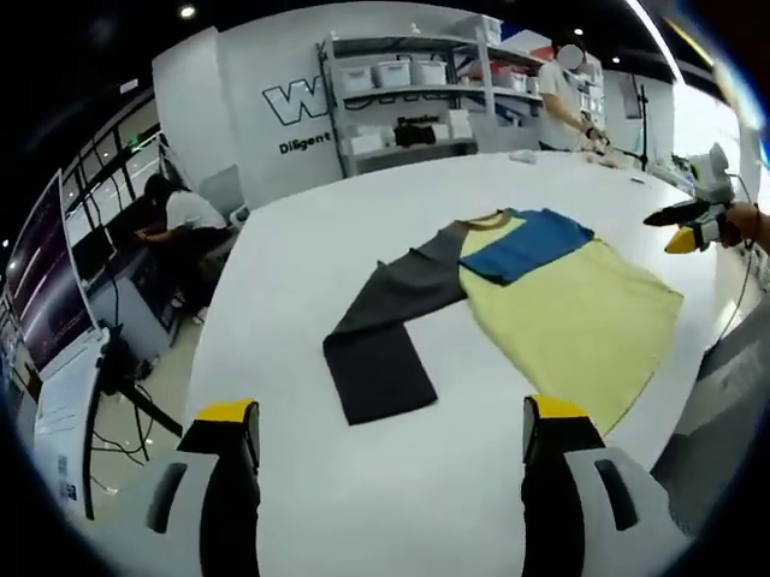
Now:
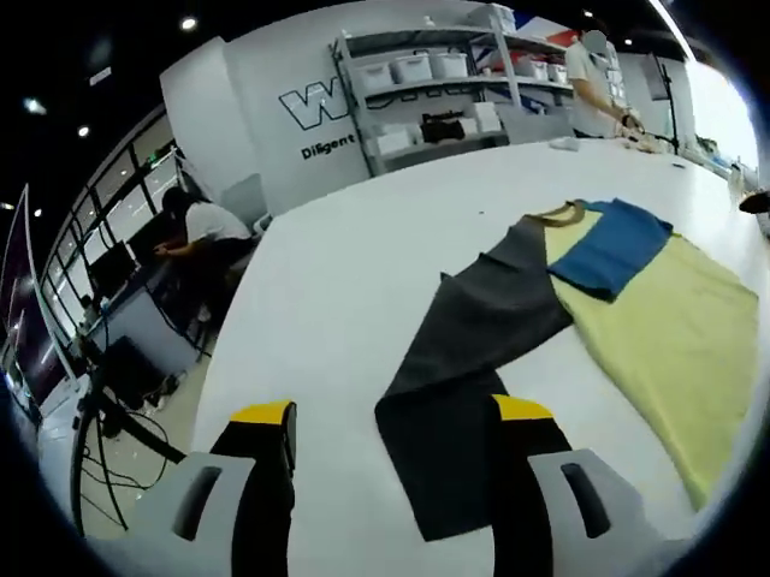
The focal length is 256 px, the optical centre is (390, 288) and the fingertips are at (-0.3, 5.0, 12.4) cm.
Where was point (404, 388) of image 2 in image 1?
[343, 330]
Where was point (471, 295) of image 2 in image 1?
[395, 276]
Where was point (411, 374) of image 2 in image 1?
[349, 322]
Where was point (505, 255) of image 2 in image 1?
[429, 250]
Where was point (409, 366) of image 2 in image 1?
[349, 317]
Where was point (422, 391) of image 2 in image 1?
[355, 332]
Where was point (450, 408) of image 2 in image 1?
[371, 343]
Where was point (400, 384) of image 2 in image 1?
[341, 327]
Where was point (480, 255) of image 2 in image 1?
[410, 249]
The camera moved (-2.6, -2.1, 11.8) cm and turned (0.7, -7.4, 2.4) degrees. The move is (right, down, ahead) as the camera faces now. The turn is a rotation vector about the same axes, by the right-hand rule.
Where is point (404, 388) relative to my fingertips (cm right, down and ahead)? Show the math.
Same point in image 1: (343, 330)
Lens distortion: too large to triangulate
Depth: about 18.5 cm
Right of the camera: about 1.1 cm
Down from the camera: about 7.7 cm
Offset = (right, down, depth) - fingertips = (1.1, 7.7, 18.5) - (-0.3, 5.0, 12.4) = (1.4, 2.7, 6.1) cm
Would the fingertips close on that exact spot? no
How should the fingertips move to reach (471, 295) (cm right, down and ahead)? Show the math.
Same point in image 1: (395, 276)
Lens distortion: too large to triangulate
Depth: about 24.8 cm
Right of the camera: about 8.1 cm
Down from the camera: about 0.6 cm
Offset = (right, down, depth) - fingertips = (8.1, 0.6, 24.8) - (-0.3, 5.0, 12.4) = (8.4, -4.4, 12.4) cm
Would the fingertips close on that exact spot? no
